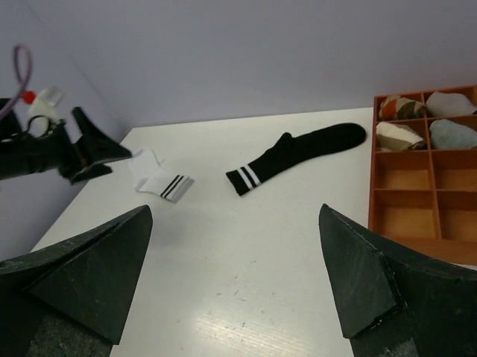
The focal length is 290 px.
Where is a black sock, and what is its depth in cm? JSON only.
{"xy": [291, 150], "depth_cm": 65.2}
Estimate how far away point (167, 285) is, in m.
0.532
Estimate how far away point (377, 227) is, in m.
0.453
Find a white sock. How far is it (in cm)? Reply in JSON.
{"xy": [156, 180], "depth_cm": 75.4}
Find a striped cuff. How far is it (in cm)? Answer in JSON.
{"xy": [244, 178], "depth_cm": 64.2}
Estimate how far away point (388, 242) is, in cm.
9.5
